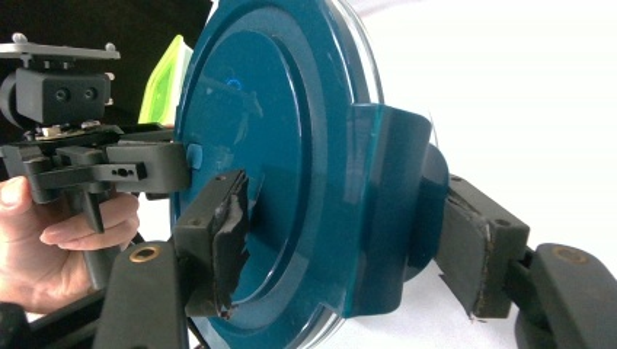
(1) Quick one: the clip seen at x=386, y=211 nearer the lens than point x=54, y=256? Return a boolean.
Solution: true
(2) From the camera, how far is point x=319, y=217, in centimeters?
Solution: about 8.2 cm
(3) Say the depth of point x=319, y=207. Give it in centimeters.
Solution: about 8.3 cm
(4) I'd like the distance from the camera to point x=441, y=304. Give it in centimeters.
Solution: about 13.0 cm
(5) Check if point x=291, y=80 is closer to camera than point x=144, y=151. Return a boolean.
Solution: true
